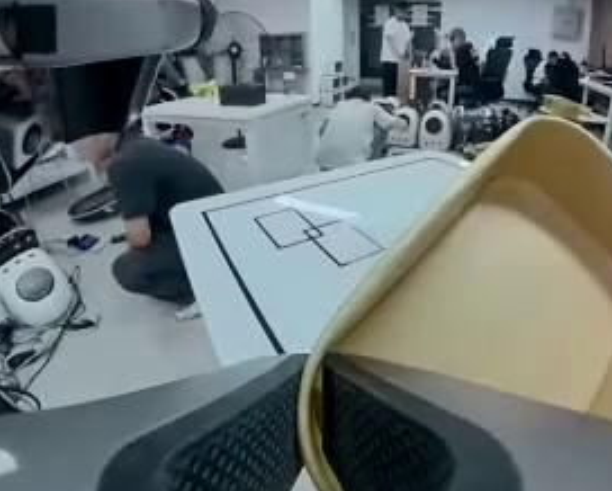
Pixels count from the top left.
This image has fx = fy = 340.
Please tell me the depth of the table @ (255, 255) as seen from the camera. approx. 43.5 cm
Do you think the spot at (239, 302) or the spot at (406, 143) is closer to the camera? the spot at (239, 302)
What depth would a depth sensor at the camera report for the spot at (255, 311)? approx. 35.2 cm
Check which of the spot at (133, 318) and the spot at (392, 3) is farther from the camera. the spot at (392, 3)
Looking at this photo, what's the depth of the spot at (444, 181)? approx. 60.8 cm
